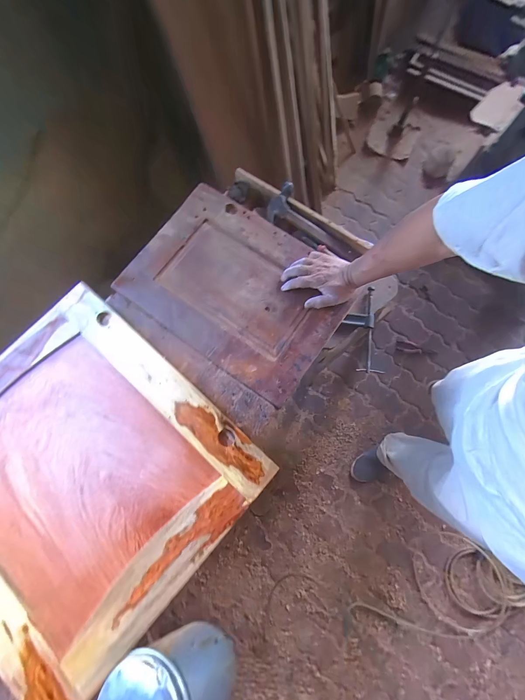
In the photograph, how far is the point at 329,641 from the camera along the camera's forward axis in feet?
3.550

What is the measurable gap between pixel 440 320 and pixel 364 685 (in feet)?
4.709

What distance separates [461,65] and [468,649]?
8.034 ft

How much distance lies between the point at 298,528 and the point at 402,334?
95.4 cm

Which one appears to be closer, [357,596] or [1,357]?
[1,357]

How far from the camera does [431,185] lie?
147.3 centimetres

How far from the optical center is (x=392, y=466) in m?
1.118

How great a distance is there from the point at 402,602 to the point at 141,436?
1215 mm

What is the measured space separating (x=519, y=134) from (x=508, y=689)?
6.860 feet

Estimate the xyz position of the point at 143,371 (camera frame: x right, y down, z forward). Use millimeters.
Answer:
(-249, 45, 606)

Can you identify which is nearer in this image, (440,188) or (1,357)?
(1,357)

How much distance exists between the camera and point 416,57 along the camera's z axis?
1.452 m

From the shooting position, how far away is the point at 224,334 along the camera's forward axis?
25.24 inches

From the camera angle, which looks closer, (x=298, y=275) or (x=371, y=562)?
(x=298, y=275)

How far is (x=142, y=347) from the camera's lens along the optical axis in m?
0.631

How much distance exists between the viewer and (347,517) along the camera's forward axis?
1193mm

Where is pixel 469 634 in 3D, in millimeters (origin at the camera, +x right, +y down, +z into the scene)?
(749, 1028, 1050)

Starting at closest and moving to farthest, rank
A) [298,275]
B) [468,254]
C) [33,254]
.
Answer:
[468,254], [298,275], [33,254]

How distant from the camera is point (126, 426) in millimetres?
586

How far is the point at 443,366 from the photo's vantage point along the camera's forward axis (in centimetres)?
128.1

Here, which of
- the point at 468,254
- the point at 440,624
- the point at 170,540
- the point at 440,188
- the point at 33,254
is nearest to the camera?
the point at 468,254

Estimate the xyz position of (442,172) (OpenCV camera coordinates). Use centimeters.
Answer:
(91.9, -90.3, 148.2)

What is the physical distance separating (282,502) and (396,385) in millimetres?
706
